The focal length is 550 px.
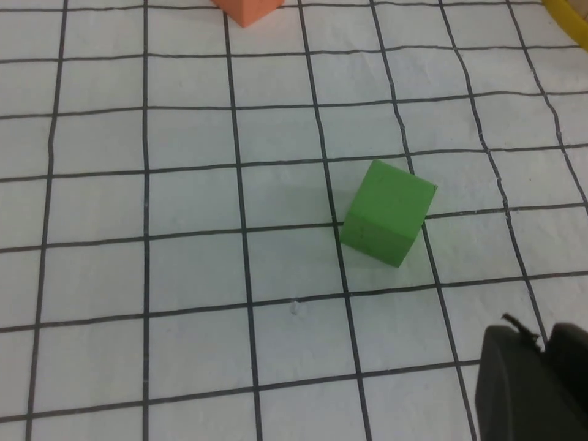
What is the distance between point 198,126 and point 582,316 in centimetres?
23.2

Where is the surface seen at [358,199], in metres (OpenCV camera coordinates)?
(0.030, -0.010, 0.262)

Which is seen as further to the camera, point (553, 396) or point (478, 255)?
point (478, 255)

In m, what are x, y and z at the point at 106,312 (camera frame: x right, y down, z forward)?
(-0.089, 0.044, 0.268)

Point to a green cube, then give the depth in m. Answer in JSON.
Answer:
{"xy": [389, 211], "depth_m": 0.259}

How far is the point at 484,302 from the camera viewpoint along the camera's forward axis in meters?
0.281

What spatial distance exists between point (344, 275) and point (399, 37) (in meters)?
0.173

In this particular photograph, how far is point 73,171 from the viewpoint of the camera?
0.990ft

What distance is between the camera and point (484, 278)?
287 millimetres

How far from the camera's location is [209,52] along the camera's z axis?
34.5 cm

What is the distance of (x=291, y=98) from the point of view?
0.333m

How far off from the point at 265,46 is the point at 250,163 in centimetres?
8.7

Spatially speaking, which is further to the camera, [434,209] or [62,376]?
[434,209]

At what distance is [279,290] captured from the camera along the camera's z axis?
277mm

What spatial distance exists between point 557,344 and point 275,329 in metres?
0.178

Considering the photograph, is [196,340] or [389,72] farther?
[389,72]

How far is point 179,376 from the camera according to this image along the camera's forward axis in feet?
0.840

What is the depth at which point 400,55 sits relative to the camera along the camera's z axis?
1.164 feet
